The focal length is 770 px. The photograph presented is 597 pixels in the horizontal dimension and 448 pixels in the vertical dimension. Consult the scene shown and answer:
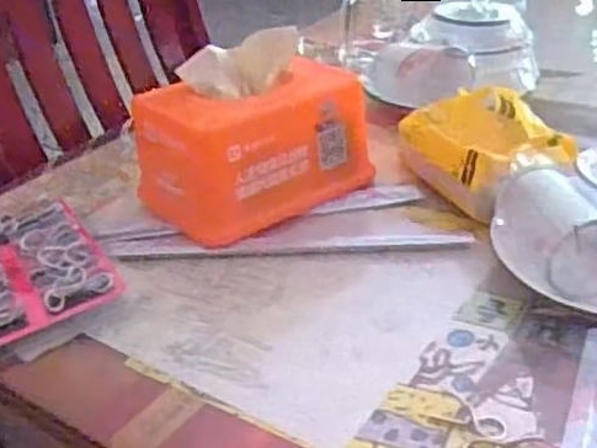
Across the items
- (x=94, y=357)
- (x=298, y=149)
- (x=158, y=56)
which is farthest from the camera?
(x=158, y=56)

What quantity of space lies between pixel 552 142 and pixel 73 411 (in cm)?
36.3

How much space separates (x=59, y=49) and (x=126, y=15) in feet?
0.336

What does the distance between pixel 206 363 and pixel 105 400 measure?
0.060 metres

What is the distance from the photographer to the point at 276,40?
58.5 centimetres

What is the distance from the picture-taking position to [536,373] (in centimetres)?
41.2

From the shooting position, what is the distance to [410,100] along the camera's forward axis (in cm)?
67.6

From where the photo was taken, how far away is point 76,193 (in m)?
0.630

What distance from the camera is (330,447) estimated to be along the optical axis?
15.06 inches

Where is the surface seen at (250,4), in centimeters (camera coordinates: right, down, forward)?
(-7.1, -32.7, 113.8)

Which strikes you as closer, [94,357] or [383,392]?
[383,392]

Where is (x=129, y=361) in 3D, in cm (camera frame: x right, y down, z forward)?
(-9.9, 8.1, 44.9)

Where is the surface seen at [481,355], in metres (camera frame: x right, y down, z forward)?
(0.102, 0.073, 0.428)

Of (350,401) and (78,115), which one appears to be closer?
(350,401)

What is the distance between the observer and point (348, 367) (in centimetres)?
43.1

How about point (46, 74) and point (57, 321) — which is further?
point (46, 74)

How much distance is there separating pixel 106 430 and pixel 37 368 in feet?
0.263

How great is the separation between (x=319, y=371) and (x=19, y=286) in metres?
0.207

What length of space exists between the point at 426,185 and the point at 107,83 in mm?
423

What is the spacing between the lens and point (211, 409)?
41.0 centimetres

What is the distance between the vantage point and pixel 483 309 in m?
0.465

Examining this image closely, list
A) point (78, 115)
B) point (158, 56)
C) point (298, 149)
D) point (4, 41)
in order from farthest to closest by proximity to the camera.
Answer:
point (158, 56) > point (78, 115) > point (4, 41) > point (298, 149)

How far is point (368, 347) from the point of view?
17.47 inches
